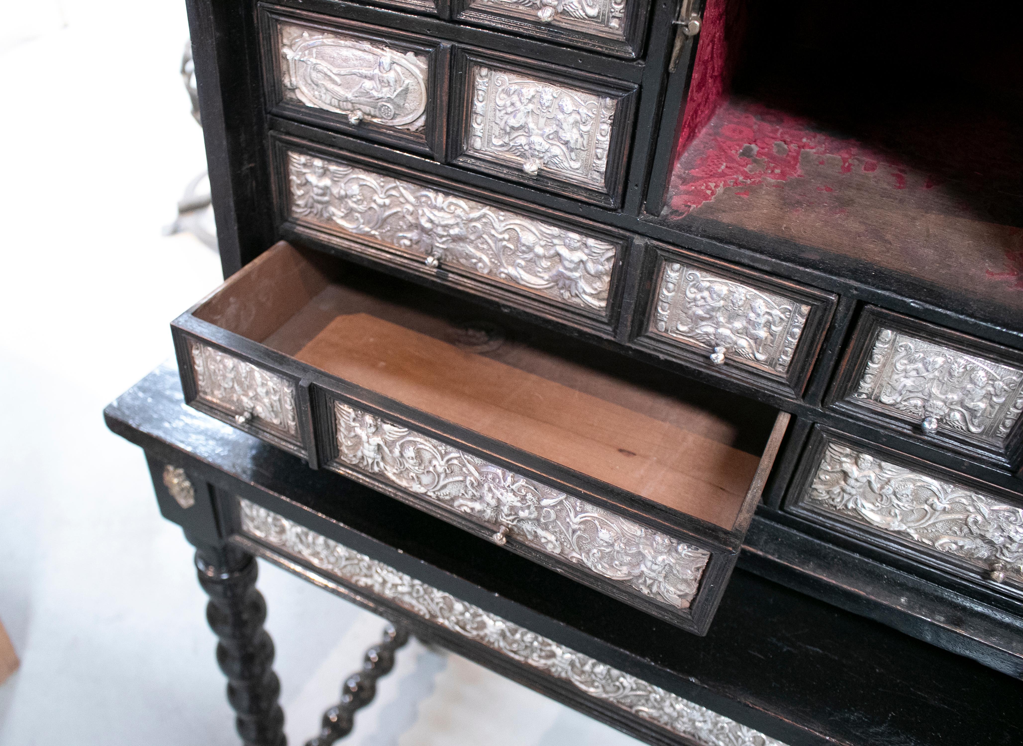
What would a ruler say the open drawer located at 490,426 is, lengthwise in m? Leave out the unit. 0.370
